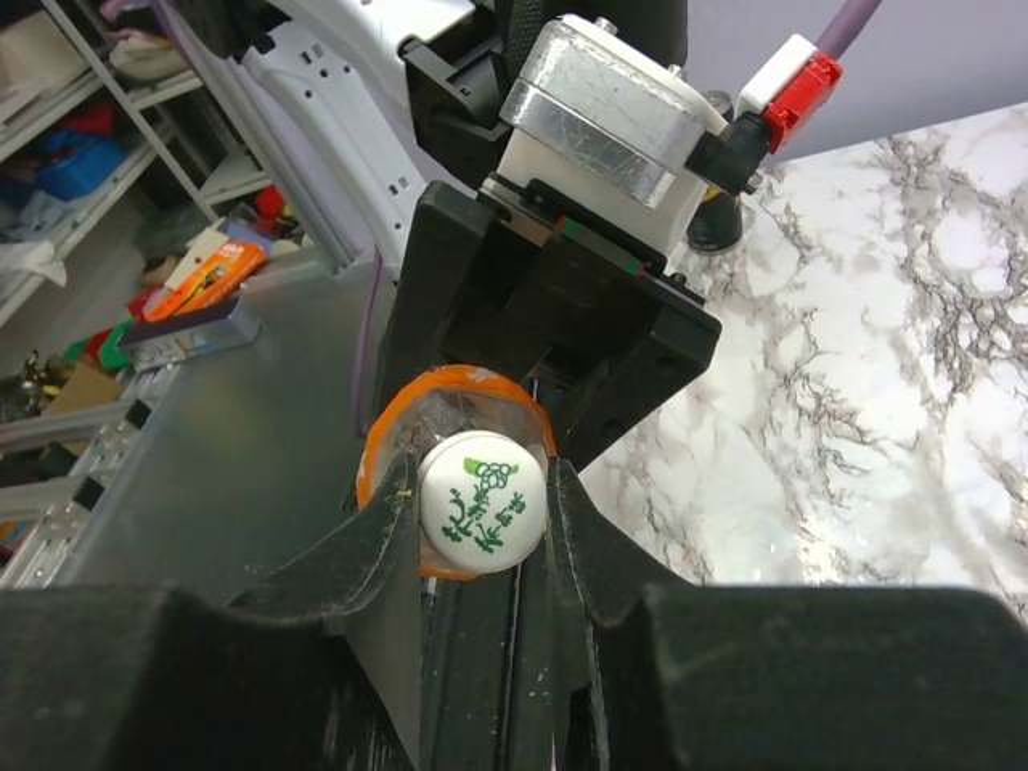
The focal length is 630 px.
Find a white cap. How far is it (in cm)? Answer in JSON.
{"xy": [479, 481], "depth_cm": 13.7}
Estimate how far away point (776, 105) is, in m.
0.14
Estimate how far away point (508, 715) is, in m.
0.41
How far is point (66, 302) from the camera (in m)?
2.33
